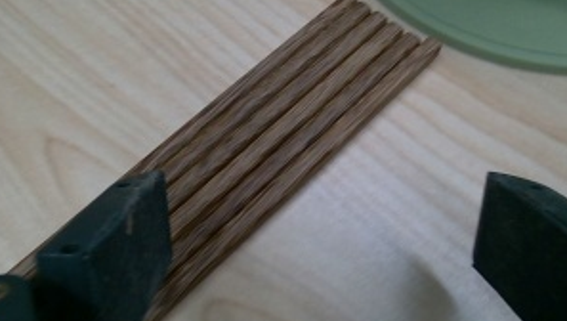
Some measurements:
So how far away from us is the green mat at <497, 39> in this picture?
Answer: 155 mm
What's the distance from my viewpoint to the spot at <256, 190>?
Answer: 121 mm
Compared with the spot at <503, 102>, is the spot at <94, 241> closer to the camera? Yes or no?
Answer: yes
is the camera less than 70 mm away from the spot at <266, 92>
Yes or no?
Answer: no
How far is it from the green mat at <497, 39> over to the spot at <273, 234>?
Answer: 112 mm
